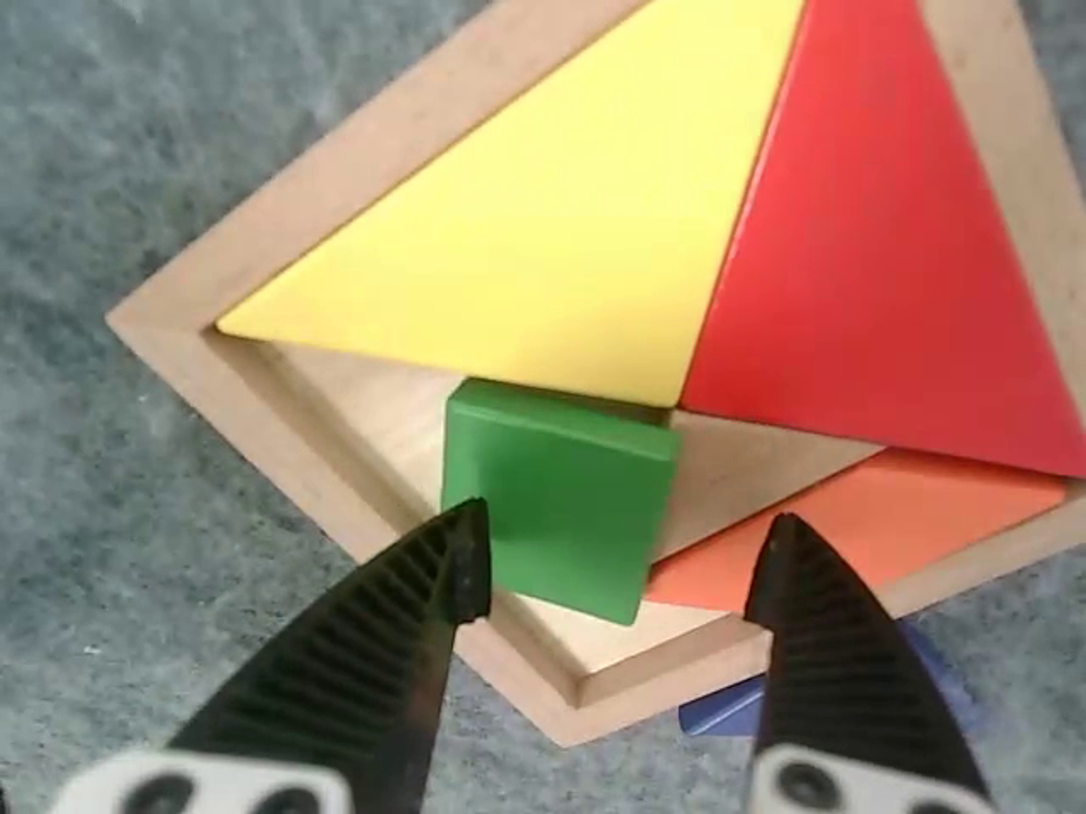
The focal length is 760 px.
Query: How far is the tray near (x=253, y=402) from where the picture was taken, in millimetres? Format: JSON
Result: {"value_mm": 125}
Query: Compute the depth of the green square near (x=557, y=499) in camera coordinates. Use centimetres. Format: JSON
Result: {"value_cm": 12.7}
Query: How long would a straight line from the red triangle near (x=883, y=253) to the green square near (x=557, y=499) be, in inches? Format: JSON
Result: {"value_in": 2.4}
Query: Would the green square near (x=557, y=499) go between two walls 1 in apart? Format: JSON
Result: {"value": false}
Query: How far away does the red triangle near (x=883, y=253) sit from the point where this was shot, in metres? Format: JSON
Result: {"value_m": 0.109}
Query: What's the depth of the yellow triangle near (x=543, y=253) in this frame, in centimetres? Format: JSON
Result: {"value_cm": 11.2}
